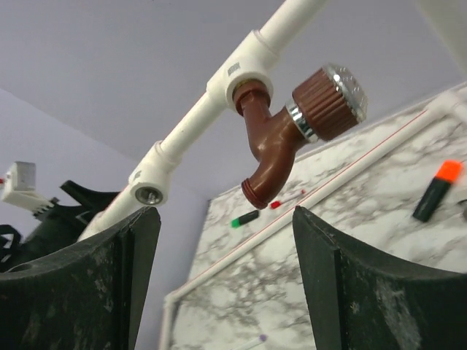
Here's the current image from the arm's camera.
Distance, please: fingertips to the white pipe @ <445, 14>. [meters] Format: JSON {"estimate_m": 0.238}
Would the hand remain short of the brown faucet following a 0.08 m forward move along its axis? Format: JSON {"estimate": false}
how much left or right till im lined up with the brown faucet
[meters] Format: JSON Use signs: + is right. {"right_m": 0.052}
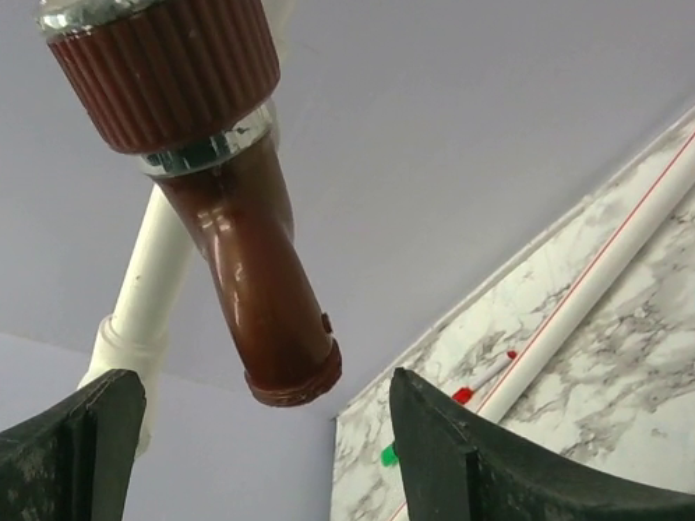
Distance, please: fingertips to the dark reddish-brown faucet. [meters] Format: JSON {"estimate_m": 0.089}
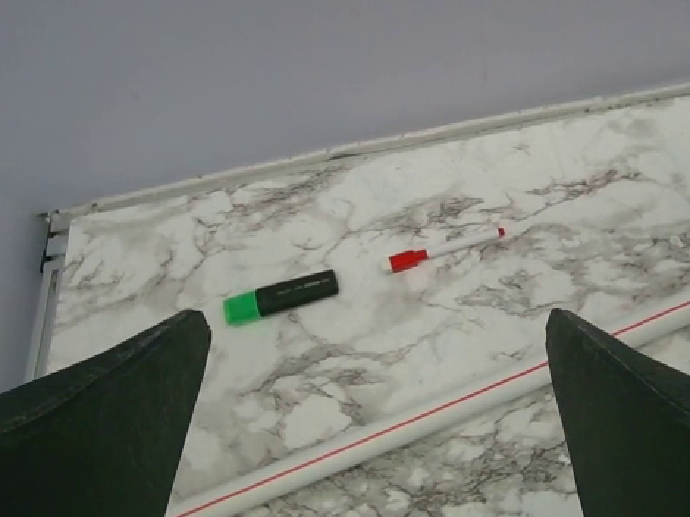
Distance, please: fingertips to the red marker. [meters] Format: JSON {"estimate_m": 0.365}
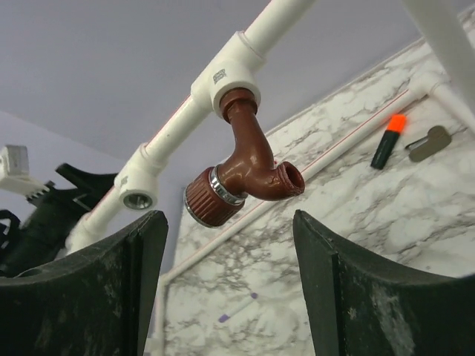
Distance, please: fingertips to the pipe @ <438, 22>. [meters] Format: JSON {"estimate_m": 0.202}
